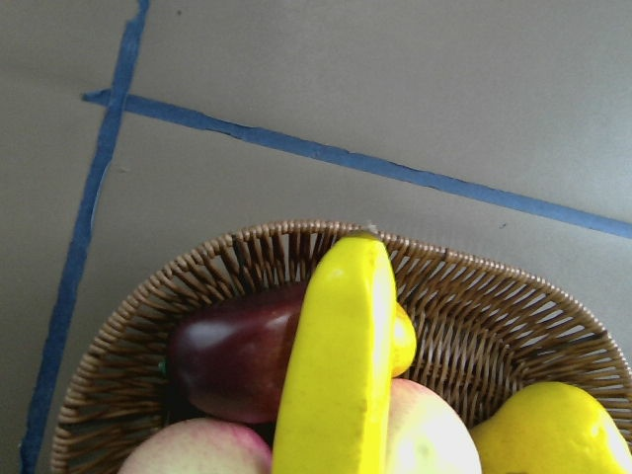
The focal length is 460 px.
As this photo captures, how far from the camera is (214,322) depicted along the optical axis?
0.205 m

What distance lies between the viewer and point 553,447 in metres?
0.222

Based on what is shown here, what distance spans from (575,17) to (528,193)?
0.416ft

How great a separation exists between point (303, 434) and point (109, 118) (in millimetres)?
192

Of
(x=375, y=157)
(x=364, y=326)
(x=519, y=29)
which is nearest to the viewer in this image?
(x=364, y=326)

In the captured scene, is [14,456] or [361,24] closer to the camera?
[14,456]

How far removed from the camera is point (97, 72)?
0.814 feet

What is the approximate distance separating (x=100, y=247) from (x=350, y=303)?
0.149 meters

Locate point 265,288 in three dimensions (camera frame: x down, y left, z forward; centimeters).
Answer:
(2.8, 2.8, 24.2)

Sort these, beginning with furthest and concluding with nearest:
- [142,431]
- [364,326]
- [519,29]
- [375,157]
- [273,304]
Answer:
[519,29]
[375,157]
[142,431]
[273,304]
[364,326]

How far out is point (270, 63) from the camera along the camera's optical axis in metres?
0.267

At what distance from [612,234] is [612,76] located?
0.357 feet

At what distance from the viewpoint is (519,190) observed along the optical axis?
0.971 ft

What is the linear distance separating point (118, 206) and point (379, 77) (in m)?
0.170

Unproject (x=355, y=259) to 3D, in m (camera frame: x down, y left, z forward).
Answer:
(0.010, -0.016, 0.183)

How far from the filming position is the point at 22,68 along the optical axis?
0.241 m

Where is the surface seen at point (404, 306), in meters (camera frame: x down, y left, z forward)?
(0.042, -0.051, 0.267)

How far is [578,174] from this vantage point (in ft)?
1.000

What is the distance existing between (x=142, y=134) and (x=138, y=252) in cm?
6.5

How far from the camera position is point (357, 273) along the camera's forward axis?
0.586ft

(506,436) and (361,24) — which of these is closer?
(506,436)

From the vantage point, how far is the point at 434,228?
28.4 cm

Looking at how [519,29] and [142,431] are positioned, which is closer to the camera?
[142,431]
